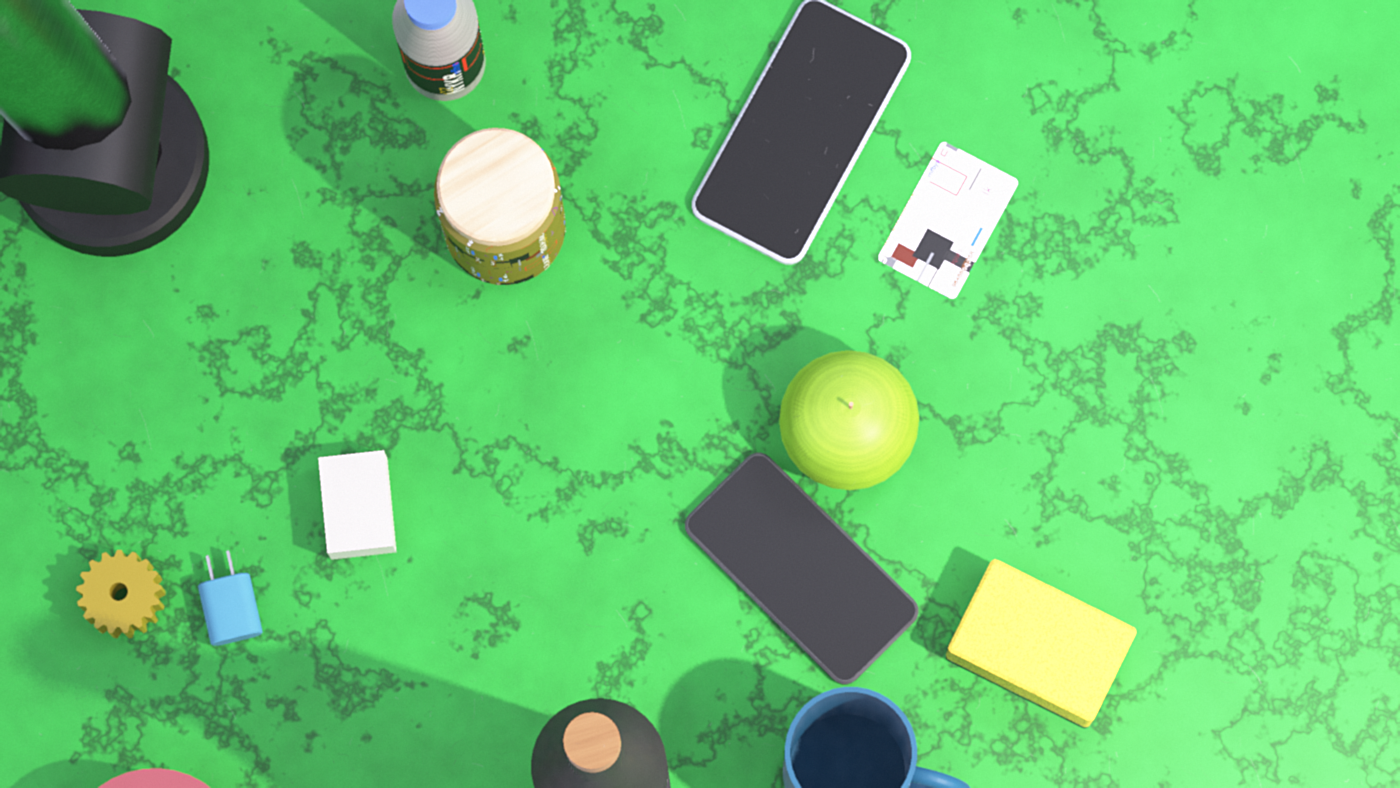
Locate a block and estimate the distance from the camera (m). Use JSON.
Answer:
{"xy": [357, 505], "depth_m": 2.561}

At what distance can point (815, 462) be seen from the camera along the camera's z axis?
2529 mm

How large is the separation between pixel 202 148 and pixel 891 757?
56.1 centimetres

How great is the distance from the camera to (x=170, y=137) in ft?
8.52

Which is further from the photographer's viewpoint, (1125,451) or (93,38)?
(1125,451)

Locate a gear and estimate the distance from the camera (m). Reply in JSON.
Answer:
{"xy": [110, 583], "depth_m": 2.555}

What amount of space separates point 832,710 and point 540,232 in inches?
13.14

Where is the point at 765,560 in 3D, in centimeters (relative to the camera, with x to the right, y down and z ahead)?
(4.0, 10.1, 256.9)

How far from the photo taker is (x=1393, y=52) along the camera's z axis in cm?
263.8

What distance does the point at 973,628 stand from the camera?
2.53 meters

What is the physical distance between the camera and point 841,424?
2516 millimetres

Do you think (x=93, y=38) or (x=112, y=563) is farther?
(x=112, y=563)

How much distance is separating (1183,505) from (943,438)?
5.96 inches

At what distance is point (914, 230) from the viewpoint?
8.585ft

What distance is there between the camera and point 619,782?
232.0cm

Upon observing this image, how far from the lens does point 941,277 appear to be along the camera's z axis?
2611mm

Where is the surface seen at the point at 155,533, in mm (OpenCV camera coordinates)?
(-332, 85, 2584)

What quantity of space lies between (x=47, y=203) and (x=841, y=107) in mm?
490
